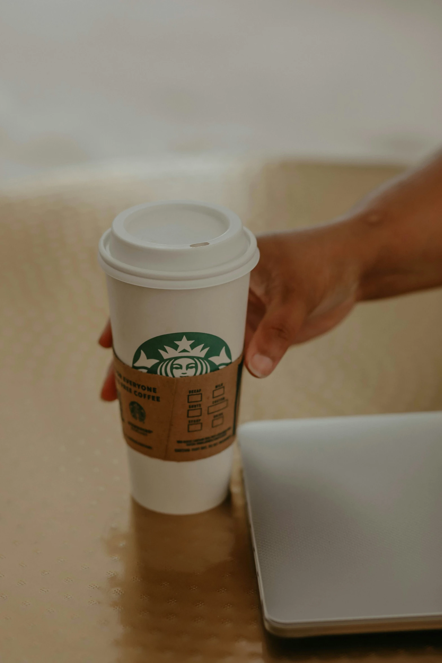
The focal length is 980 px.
Prompt: What's the depth of point (402, 278) in this frame? Round it. Don't use digits.
Response: eighty-five centimetres

Prompt: What's the depth of the white plastic lid at pixel (177, 245) in this frame? Round it. Don't use digits.
Response: fifty-five centimetres

Prompt: What's the depth of point (387, 256) in this frame? Round it. Don't use digits.
Response: eighty-two centimetres

Prompt: What's the depth of the cardboard cup sleeve in this frame? Round it. Don't use digits.
Response: sixty centimetres

Prompt: What's the depth of point (301, 553) in this frame? Round it. Don't use digits.
Response: fifty-nine centimetres

Prompt: What's the depth of point (409, 278) in this frame? Round it. Don't use digits.
Response: eighty-five centimetres

